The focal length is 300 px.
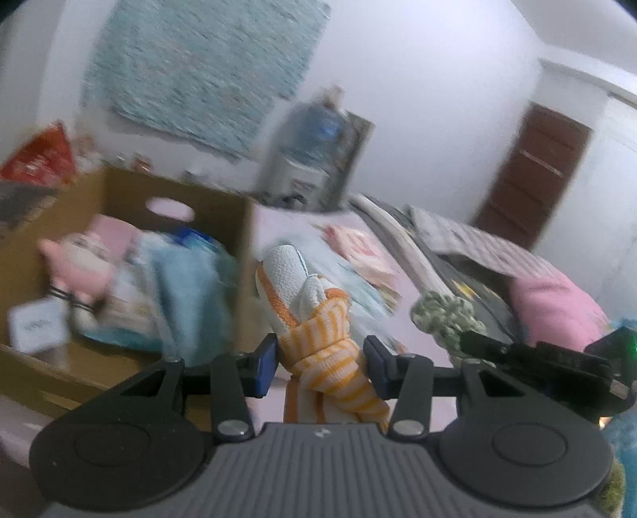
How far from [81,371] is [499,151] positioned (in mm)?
3250

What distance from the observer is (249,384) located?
9.4 cm

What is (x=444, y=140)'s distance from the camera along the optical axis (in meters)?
2.160

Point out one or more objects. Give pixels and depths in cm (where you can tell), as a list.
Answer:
- open cardboard box [175,191]: 43.5 cm
- pink pillow [557,303]: 57.2 cm
- pink plush [80,263]: 25.7 cm
- blue towel [187,279]: 30.9 cm
- water dispenser [315,152]

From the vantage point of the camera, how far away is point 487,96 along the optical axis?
6.637ft

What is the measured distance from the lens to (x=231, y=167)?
181.8 cm

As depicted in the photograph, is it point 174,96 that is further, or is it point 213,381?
point 174,96

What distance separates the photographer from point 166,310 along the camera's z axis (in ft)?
0.914

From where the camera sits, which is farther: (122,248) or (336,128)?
(336,128)

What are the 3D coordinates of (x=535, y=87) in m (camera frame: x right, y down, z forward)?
(2.232, -1.926, 2.054)

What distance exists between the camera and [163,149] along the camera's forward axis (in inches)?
61.86

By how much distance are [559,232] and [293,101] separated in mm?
2423

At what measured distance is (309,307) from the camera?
134mm

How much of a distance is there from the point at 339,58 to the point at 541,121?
2.129 metres

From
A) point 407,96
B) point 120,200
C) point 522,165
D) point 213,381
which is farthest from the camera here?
point 522,165

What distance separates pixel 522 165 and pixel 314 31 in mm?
2255

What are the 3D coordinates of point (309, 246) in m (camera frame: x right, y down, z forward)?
(-0.016, -0.035, 0.406)

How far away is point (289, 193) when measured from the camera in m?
1.801
